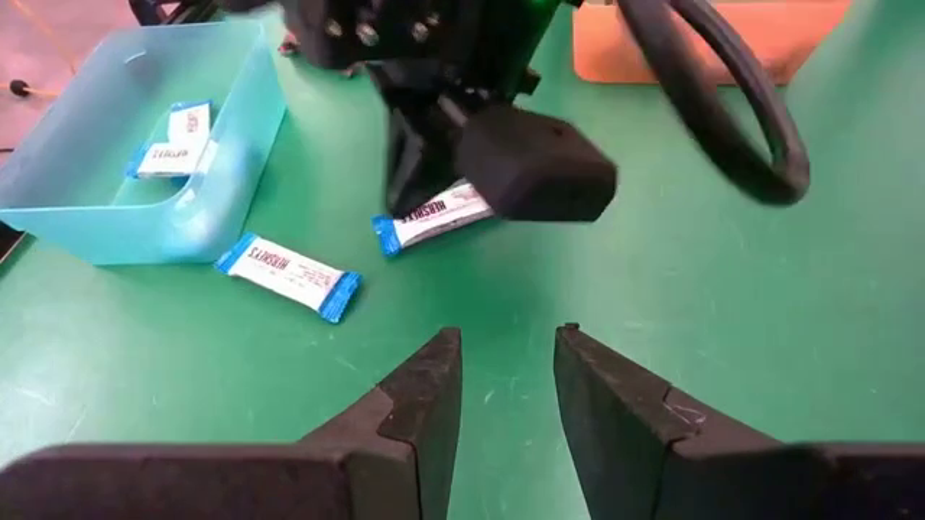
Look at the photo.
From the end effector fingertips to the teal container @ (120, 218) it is 26 cm.
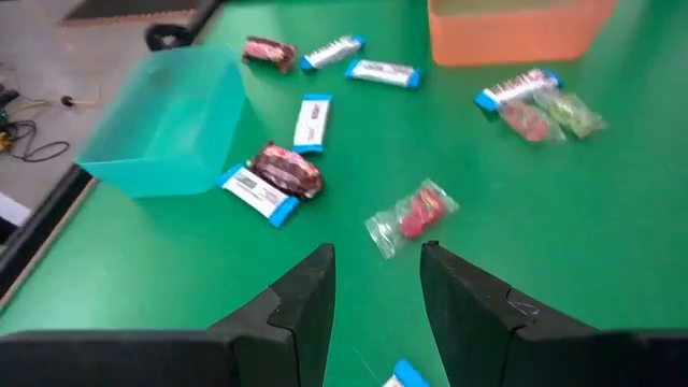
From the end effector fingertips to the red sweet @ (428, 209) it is 20 cm.
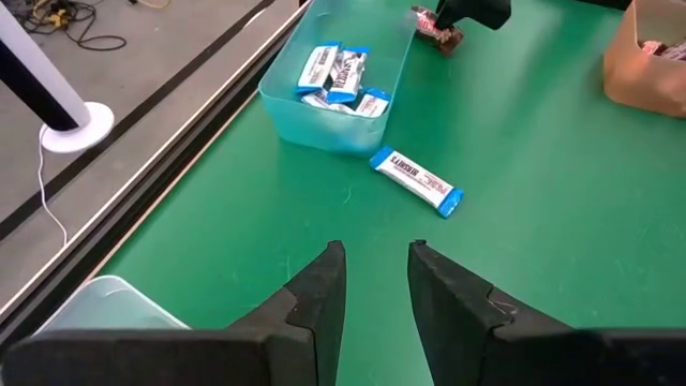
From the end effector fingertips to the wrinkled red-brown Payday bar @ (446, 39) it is 42 cm.
